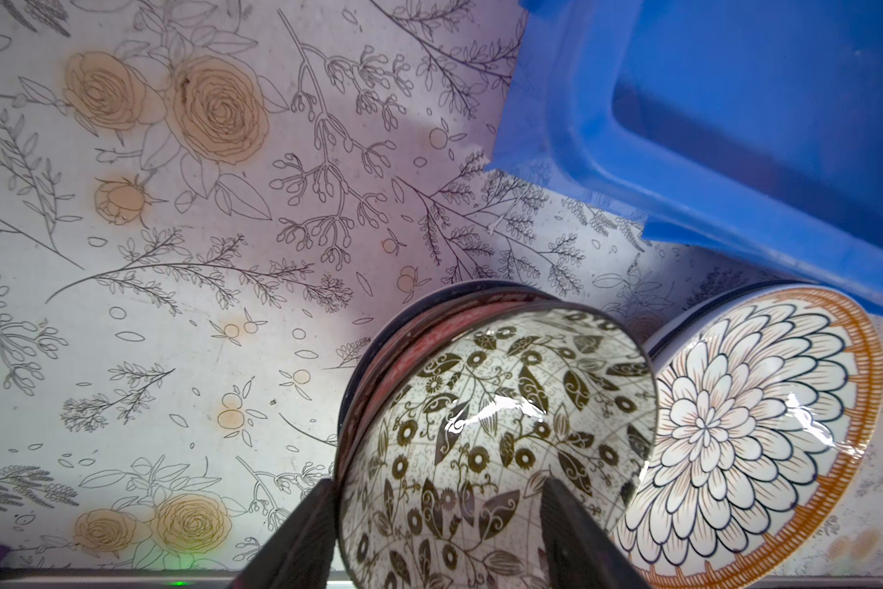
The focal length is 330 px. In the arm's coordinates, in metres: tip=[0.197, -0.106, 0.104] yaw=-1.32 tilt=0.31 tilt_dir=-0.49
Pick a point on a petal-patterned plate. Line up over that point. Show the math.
Petal-patterned plate: pixel (769, 382)
Spot straight below the gripper: (413, 406)
Error right in the picture ≈ 0.252 m
Error up in the picture ≈ -0.027 m (measured in the arm's xy plane; from this camera angle, the point appears above the landing spot)
Picture right, in the arm's axes = (cos(yaw), sin(yaw)) = (cos(-1.32), sin(-1.32)) = (0.248, -0.969)
Picture up, in the arm's axes = (-sin(yaw), cos(yaw)) = (0.969, 0.248)
Move = error right × picture right + error up × picture up = 0.252 × (0.248, -0.969) + (-0.027) × (0.969, 0.248) = (0.036, -0.251) m
Target = tip + move = (0.197, -0.106) + (0.036, -0.251) = (0.233, -0.357) m
Distance to move = √(0.036² + (-0.251)²) = 0.254 m
Lined up before the move (within 0.02 m)? 0.254 ≥ 0.02, so no
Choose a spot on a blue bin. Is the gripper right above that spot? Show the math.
Blue bin: pixel (733, 119)
Spot straight below the gripper: (413, 406)
Error right in the picture ≈ 0.190 m
Error up in the picture ≈ 0.126 m
Picture right, in the arm's axes = (cos(yaw), sin(yaw)) = (cos(-1.32), sin(-1.32)) = (0.248, -0.969)
Picture up, in the arm's axes = (-sin(yaw), cos(yaw)) = (0.969, 0.248)
Move = error right × picture right + error up × picture up = 0.190 × (0.248, -0.969) + 0.126 × (0.969, 0.248) = (0.169, -0.153) m
Target = tip + move = (0.197, -0.106) + (0.169, -0.153) = (0.366, -0.259) m
Distance to move = √(0.169² + (-0.153)²) = 0.228 m
Lined up (within 0.02 m)? 0.228 ≥ 0.02, so no
